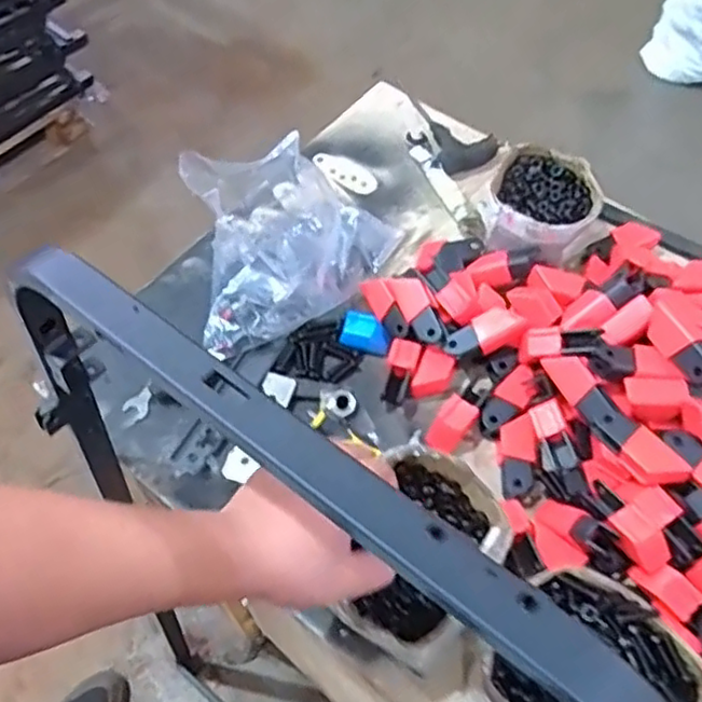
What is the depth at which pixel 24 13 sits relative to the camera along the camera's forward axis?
1.794 meters

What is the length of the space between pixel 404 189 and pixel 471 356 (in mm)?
267

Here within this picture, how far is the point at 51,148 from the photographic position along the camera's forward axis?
2.084 meters

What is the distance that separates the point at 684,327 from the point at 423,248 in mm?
292

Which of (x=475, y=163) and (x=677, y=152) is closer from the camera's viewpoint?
(x=475, y=163)

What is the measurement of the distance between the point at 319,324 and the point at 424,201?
0.234 metres

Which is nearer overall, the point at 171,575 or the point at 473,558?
the point at 473,558

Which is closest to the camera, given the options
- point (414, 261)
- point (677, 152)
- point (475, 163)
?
point (414, 261)

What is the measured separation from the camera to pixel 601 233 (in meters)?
0.862

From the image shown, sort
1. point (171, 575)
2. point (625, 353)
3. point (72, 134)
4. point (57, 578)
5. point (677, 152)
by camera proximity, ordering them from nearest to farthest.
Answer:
point (57, 578) < point (171, 575) < point (625, 353) < point (72, 134) < point (677, 152)

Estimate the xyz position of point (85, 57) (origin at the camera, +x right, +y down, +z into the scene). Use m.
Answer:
(-0.961, -1.060, 2.574)

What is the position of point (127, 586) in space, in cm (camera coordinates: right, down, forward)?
(-13.2, 13.9, 40.6)

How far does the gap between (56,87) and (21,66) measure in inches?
5.17

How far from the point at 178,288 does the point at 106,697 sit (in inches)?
31.84

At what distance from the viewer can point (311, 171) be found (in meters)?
0.817

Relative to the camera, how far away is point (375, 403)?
745mm

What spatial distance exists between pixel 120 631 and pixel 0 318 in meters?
0.808

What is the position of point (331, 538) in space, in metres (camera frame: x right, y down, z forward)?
(-0.013, 0.124, 0.463)

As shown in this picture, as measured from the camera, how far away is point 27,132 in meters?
1.984

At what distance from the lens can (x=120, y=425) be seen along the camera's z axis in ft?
2.389

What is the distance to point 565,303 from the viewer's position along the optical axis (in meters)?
0.780

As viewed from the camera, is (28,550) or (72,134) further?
(72,134)

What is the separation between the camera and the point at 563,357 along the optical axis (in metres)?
0.699
